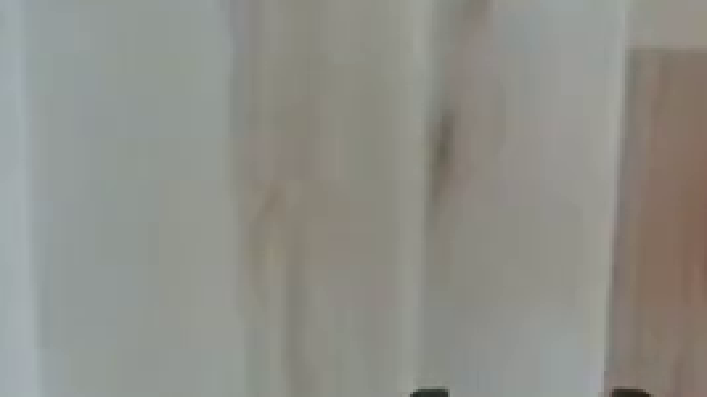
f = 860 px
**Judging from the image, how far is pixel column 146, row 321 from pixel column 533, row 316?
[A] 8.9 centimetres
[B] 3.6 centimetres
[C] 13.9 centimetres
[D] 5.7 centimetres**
A

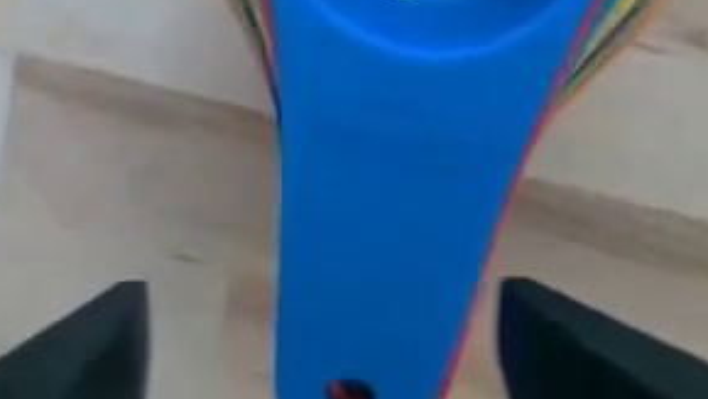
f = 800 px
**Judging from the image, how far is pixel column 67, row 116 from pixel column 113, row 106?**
1.3 centimetres

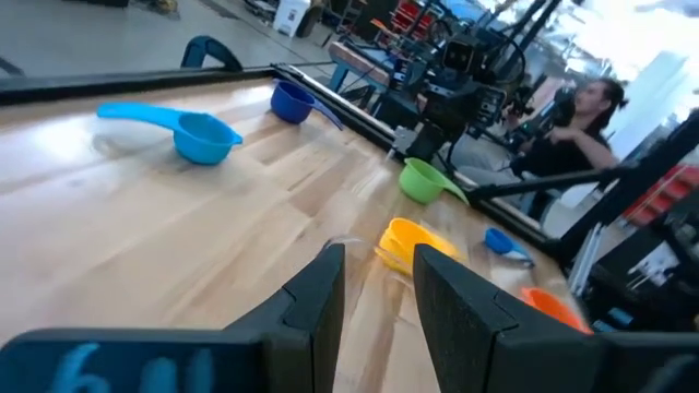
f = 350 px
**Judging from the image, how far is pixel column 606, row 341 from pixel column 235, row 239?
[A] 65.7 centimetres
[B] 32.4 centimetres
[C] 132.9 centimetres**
B

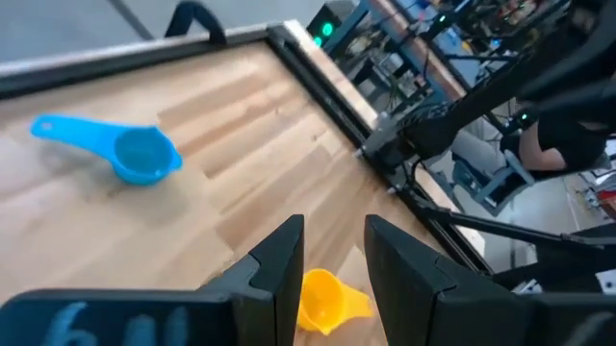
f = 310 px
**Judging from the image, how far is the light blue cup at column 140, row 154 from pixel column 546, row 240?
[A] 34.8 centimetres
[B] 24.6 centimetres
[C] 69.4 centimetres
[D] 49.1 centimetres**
C

